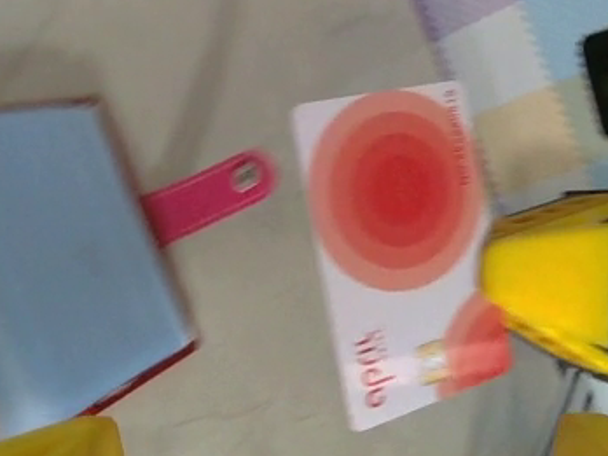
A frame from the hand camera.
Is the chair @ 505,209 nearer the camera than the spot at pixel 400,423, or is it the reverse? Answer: not found
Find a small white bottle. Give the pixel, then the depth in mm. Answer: no small white bottle in view
Tell me the distance from the viewpoint to the red-circled credit card @ 397,247. Answer in mm. Just the number. Answer: 182
checking depth order, the spot at pixel 39,299 or the spot at pixel 62,69 nearer the camera? Answer: spot at pixel 39,299
